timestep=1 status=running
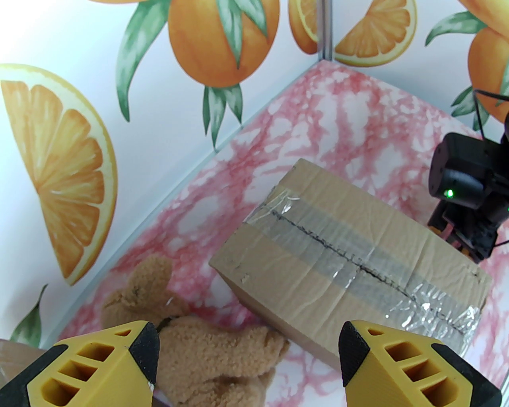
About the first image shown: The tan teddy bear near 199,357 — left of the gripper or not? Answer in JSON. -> {"value": true}
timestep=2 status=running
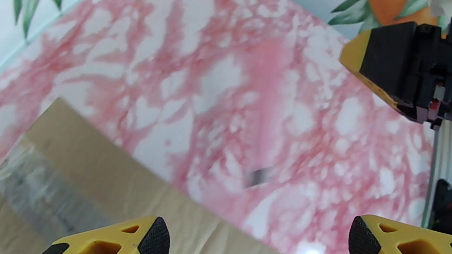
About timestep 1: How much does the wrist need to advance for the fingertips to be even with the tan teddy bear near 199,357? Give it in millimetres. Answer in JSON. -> {"value_mm": 67}
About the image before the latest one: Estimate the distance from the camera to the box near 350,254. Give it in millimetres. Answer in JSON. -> {"value_mm": 195}
